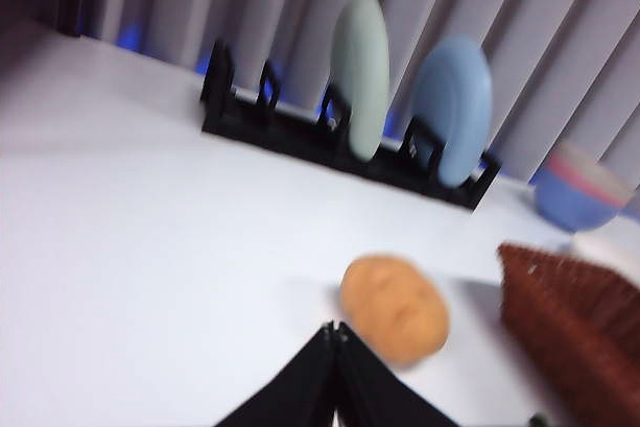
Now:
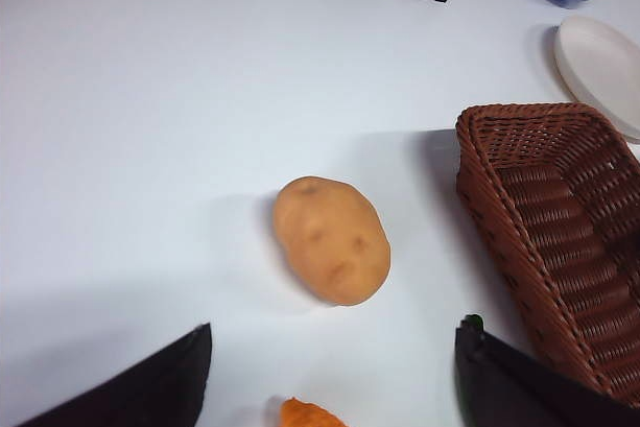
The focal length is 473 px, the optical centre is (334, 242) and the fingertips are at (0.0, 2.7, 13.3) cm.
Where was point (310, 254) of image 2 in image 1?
[378, 297]
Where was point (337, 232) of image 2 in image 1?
[403, 279]
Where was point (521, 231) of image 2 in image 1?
[563, 309]
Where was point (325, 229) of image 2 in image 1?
[392, 276]
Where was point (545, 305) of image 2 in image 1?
[592, 366]
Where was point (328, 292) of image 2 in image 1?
[393, 339]
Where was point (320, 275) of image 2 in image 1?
[386, 317]
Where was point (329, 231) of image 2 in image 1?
[396, 277]
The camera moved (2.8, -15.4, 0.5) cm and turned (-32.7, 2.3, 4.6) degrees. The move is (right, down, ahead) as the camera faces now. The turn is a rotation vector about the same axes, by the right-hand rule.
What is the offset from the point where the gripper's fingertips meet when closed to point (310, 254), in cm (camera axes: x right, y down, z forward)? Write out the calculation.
Same point in image 1: (378, 297)
Lens distortion: small
Corrected for the turn = (378, 297) rotated by (32.7, -2.3, -4.6) degrees = (355, 8)
Parallax in y = 8 - 254 = -246 px
Pixels from centre = 8 - 242 = -234 px
Depth = (focal length * move down - pixels from centre * move ahead) / parallax = (473 * (-15.4) - (-234) * 0.5) / (-246) = (-7284.2 - (-117)) / (-246) = -7167.2 / (-246) = 29.1 cm
Right of the camera = (x - centre x) * depth / focal length = (310 - 334) * 29.1 / 473 = -1.5 cm
Down from the camera = (y - centre y) * depth / focal length = (254 - 242) * 29.1 / 473 = 0.7 cm
From the fingertips = (right, down, depth) - fingertips = (-1.5, 0.7, 29.1) - (0.0, 2.7, 13.3) = (-1.5, -2.0, 15.8) cm
Would closing now pinch that exact spot? no
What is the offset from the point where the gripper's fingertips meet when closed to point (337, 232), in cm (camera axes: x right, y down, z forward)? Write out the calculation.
Same point in image 1: (403, 279)
Lens distortion: small
Corrected for the turn = (403, 279) rotated by (32.7, -2.3, -4.6) degrees = (382, -17)
Parallax in y = -17 - 232 = -249 px
Pixels from centre = -17 - 242 = -259 px
Depth = (focal length * move down - pixels from centre * move ahead) / parallax = (473 * (-15.4) - (-259) * 0.5) / (-249) = (-7284.2 - (-129.5)) / (-249) = -7154.7 / (-249) = 28.7 cm
Right of the camera = (x - centre x) * depth / focal length = (337 - 334) * 28.7 / 473 = 0.2 cm
Down from the camera = (y - centre y) * depth / focal length = (232 - 242) * 28.7 / 473 = -0.6 cm
From the fingertips = (right, down, depth) - fingertips = (0.2, -0.6, 28.7) - (0.0, 2.7, 13.3) = (0.2, -3.3, 15.4) cm
Would closing now pinch that exact spot? no
